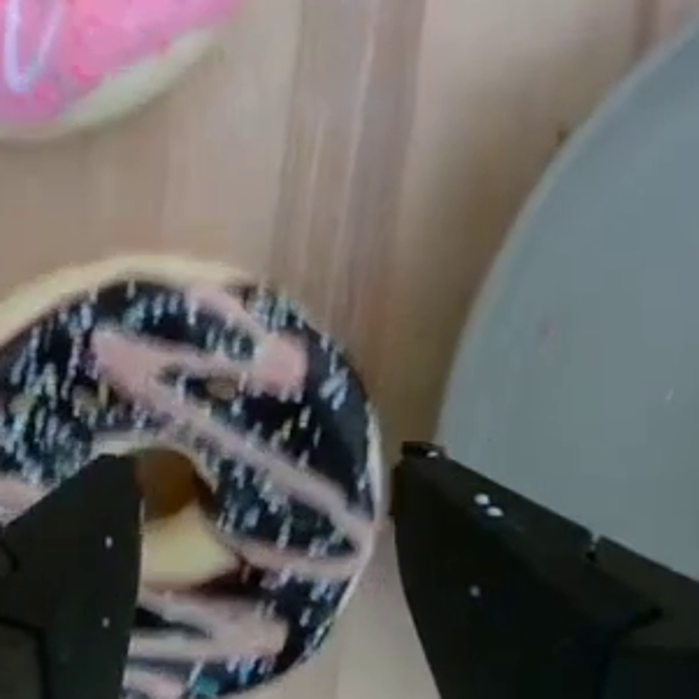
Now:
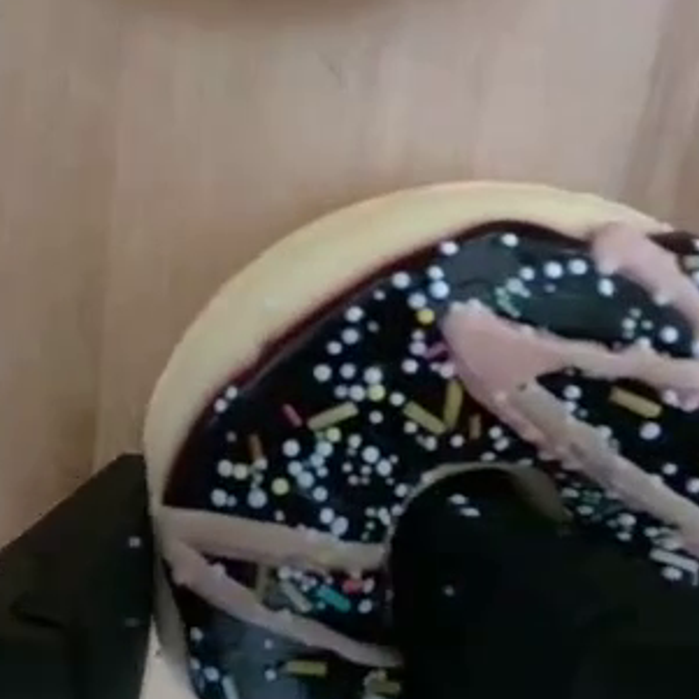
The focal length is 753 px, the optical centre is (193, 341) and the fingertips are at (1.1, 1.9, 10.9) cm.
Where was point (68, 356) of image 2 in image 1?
out of view
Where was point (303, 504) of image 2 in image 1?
[9, 463]
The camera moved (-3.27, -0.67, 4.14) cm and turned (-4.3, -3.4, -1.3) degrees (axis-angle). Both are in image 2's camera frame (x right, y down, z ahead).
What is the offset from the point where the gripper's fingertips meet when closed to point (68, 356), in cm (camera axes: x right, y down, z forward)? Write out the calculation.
In image 1: out of view, so can't triangulate
Depth by eye ≈ 10.1 cm
Right of the camera = (x - centre x) · depth / focal length = (68 - 193) · 10.1 / 753 = -1.7 cm
Down from the camera = (y - centre y) · depth / focal length = (356 - 341) · 10.1 / 753 = 0.2 cm
Offset = (right, down, depth) - fingertips = (-1.7, 0.2, 10.1) - (1.1, 1.9, 10.9) = (-2.8, -1.7, -0.8) cm
Between the fingers? no
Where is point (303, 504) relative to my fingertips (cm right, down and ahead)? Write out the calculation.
In image 1: (9, 463)
Lens distortion: small
Without the rotation = (9, 463) rotated by (4.3, 3.4, 1.3) degrees = (55, 401)
Shift in x = 55 - 303 = -248 px
Pixels from centre = 55 - 193 = -138 px
Depth = (focal length · move right - pixels from centre · move ahead) / shift = (753 · (-3.27) - (-138) · 4.14) / (-248) = (-2462.31 - (-571.32)) / (-248) = -1890.99 / (-248) = 7.6 cm
Right of the camera = (x - centre x) · depth / focal length = (303 - 193) · 7.6 / 753 = 1.1 cm
Down from the camera = (y - centre y) · depth / focal length = (504 - 341) · 7.6 / 753 = 1.6 cm
Offset = (right, down, depth) - fingertips = (1.1, 1.6, 7.6) - (1.1, 1.9, 10.9) = (0.0, -0.3, -3.3) cm
Between the fingers? maybe
